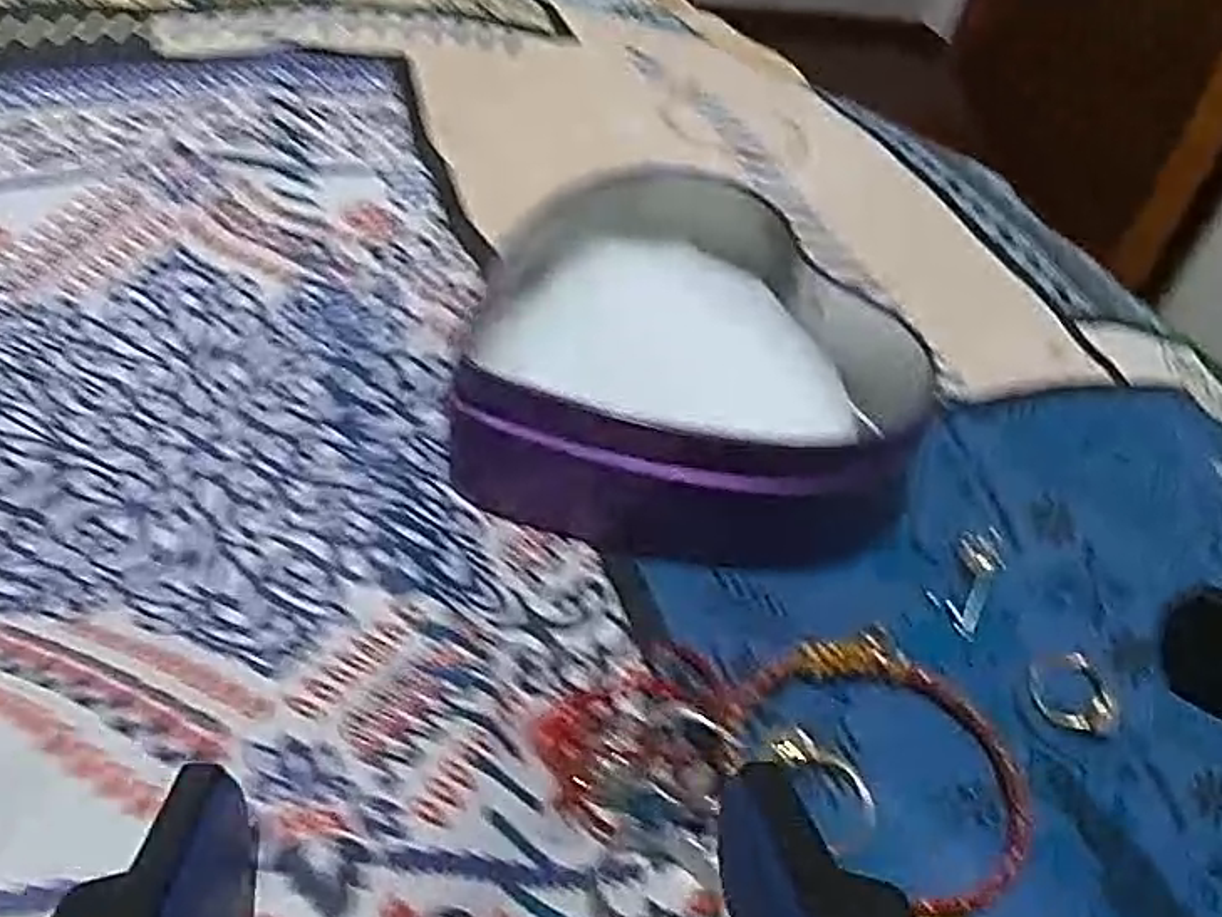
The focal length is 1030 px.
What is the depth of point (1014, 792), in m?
0.17
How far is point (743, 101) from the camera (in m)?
0.34
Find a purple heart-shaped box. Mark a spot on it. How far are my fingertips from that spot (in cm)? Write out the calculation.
Where the fingertips would meet: pixel (484, 795), depth ≈ 13.1 cm
Purple heart-shaped box: pixel (562, 465), depth ≈ 19.5 cm
Forward = object depth - fingertip depth = 19.5 - 13.1 = 6.4 cm
Right of the fingertips ≈ 1.5 cm
Down from the fingertips ≈ -4.7 cm
Distance = √(forward² + right² + down²) = √(6.4² + 1.5² + (-4.7)²) = 8.1 cm
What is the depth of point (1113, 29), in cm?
149.7
